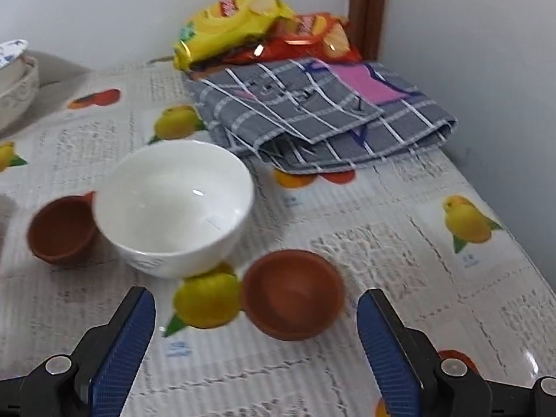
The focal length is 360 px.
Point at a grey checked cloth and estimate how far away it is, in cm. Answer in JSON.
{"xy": [309, 116], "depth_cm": 38.6}
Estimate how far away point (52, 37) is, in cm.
51.2
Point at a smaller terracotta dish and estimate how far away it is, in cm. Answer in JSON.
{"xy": [293, 292], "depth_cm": 25.5}
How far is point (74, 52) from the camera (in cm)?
54.5
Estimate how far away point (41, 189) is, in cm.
35.2
